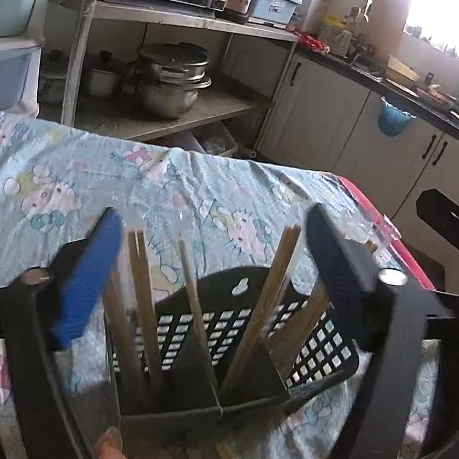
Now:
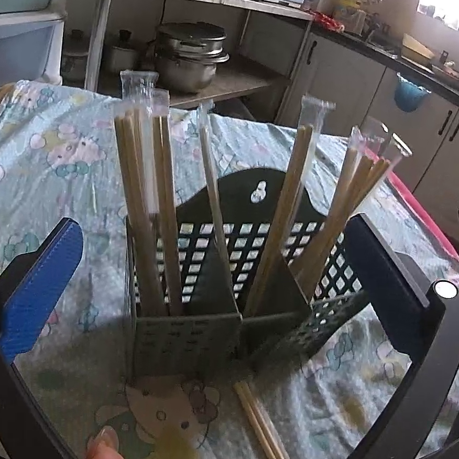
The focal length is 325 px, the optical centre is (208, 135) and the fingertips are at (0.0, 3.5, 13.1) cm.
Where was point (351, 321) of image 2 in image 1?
[330, 389]
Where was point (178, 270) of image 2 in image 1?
[158, 350]
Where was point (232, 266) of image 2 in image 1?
[211, 343]
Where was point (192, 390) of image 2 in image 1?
[175, 451]
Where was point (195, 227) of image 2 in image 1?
[175, 317]
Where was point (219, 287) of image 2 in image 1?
[198, 369]
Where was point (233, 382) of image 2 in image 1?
[214, 443]
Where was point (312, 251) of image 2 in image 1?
[293, 327]
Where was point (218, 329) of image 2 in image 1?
[199, 418]
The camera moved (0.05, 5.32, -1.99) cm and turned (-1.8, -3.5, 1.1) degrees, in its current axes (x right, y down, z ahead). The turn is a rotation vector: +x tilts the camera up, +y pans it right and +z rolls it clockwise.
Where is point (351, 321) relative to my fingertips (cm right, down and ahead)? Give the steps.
In image 1: (330, 389)
Lens distortion: too large to triangulate
Depth by eye ~ 27.2 cm
Right of the camera ~ 14.9 cm
Down from the camera ~ 19.4 cm
From the fingertips = (right, down, depth) - fingertips = (14.9, 19.4, 27.2) - (0.0, 3.5, 13.1) = (14.9, 15.9, 14.1) cm
Between the fingers? no
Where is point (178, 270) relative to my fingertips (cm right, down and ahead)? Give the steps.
In image 1: (158, 350)
Lens distortion: too large to triangulate
Depth by eye ~ 21.7 cm
Right of the camera ~ -2.1 cm
Down from the camera ~ 9.7 cm
From the fingertips = (right, down, depth) - fingertips = (-2.1, 9.7, 21.7) - (0.0, 3.5, 13.1) = (-2.1, 6.2, 8.6) cm
Between the fingers? no
